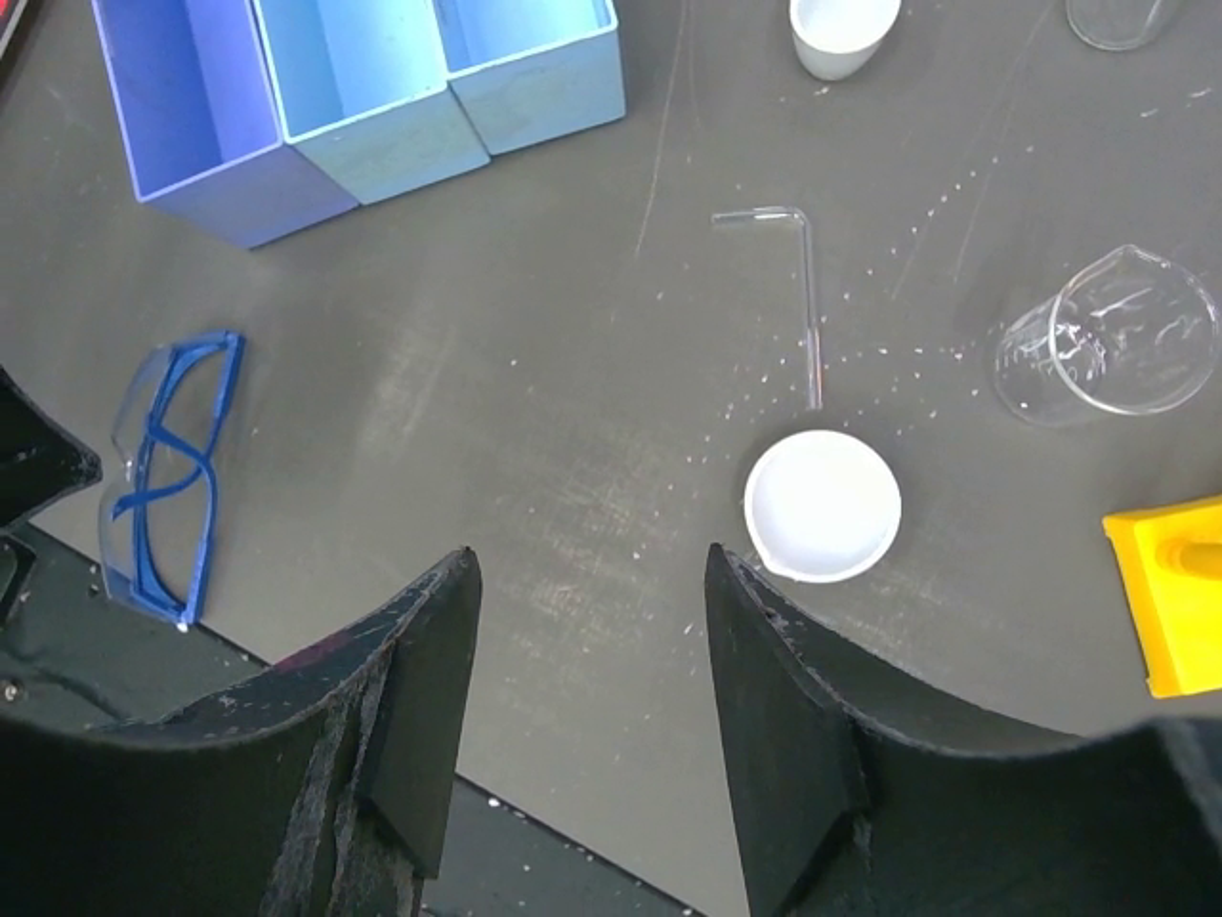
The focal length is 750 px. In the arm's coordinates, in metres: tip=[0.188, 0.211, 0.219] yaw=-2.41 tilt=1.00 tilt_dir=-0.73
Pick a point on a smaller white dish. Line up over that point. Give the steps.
Smaller white dish: at (821, 501)
Spot straight below the gripper: (666, 559)
Gap right in the image ≈ 0.069 m
Gap up in the image ≈ 0.026 m
Image right, in the arm's axes = (cos(yaw), sin(yaw)) = (cos(-2.41), sin(-2.41)) = (-0.744, -0.668)
Image up, in the arm's axes = (-sin(yaw), cos(yaw)) = (0.668, -0.744)
Move = gap right × image right + gap up × image up = 0.069 × (-0.744, -0.668) + 0.026 × (0.668, -0.744) = (-0.034, -0.065) m
New position = tip + move = (0.188, 0.211) + (-0.034, -0.065) = (0.154, 0.146) m
Length of the move = √((-0.034)² + (-0.065)²) = 0.073 m
Lined up to begin with (within 0.02 m)? 0.073 ≥ 0.02, so no
